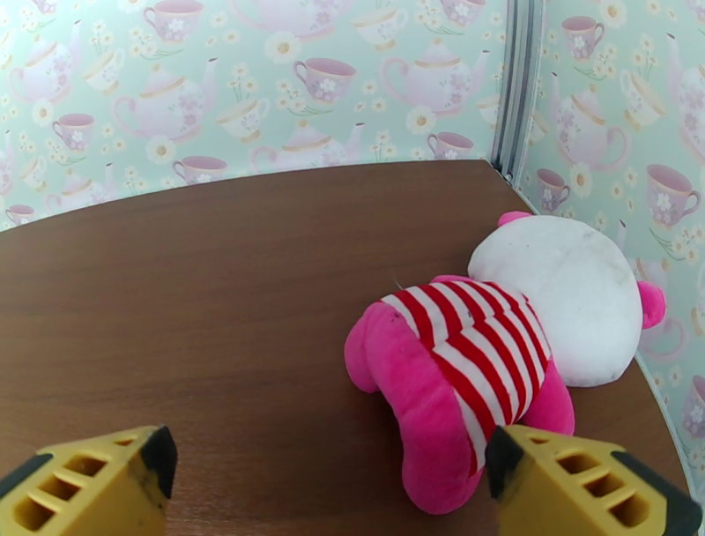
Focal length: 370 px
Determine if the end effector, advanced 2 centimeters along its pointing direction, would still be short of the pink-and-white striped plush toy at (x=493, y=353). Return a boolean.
True

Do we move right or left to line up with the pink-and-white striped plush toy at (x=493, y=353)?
Pretty sure it's right.

